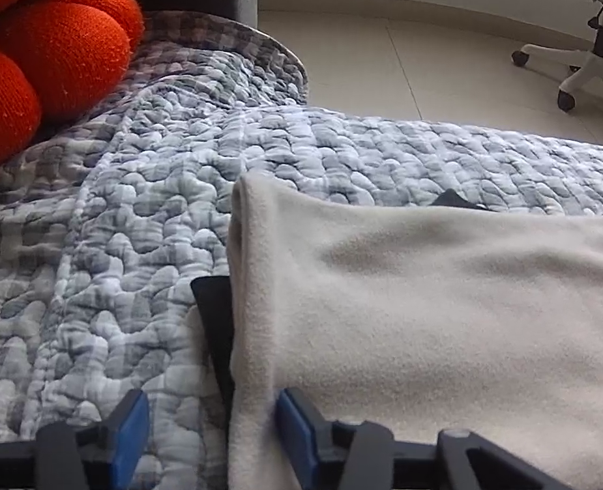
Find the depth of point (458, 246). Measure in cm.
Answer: Approx. 23.2 centimetres.
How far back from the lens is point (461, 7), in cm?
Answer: Approx. 186.5 centimetres.
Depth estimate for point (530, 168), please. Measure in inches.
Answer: Approx. 13.2 inches.
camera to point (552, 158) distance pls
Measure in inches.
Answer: Approx. 14.0 inches.
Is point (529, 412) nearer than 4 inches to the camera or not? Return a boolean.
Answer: False
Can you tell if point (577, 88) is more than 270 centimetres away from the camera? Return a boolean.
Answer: False
